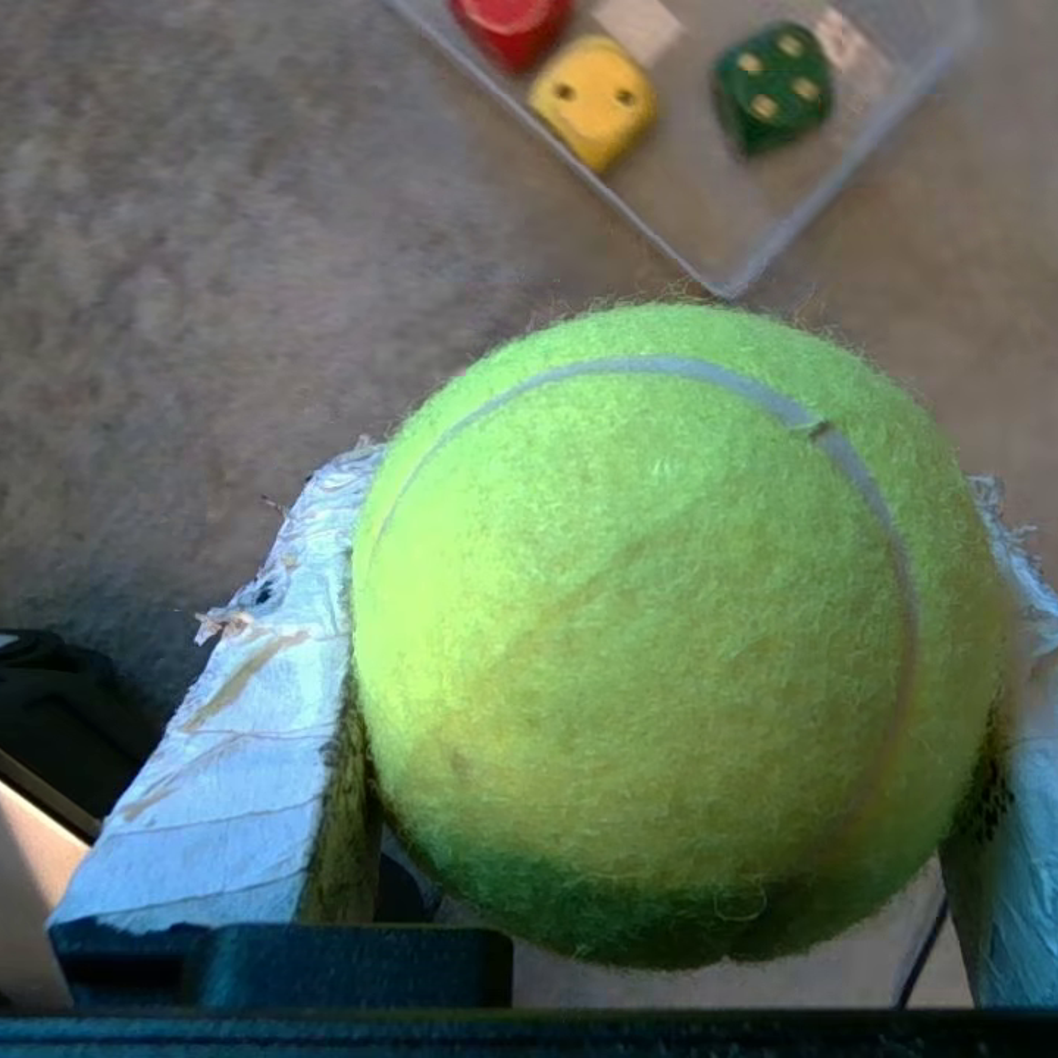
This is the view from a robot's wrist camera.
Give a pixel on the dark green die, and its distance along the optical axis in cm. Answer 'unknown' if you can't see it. <773, 85>, 46 centimeters
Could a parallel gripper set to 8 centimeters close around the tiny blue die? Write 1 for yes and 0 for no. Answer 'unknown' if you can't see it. unknown
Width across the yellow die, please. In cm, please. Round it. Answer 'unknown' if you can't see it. 6
